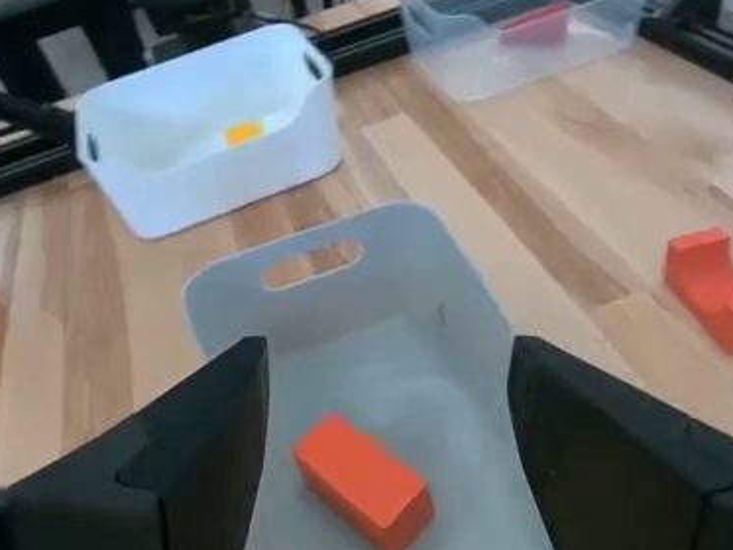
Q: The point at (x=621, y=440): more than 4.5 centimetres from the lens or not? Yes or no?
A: Yes
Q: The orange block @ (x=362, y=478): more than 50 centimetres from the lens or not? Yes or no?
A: No
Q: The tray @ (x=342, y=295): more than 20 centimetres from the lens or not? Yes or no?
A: Yes
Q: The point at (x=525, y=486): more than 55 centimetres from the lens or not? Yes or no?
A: No
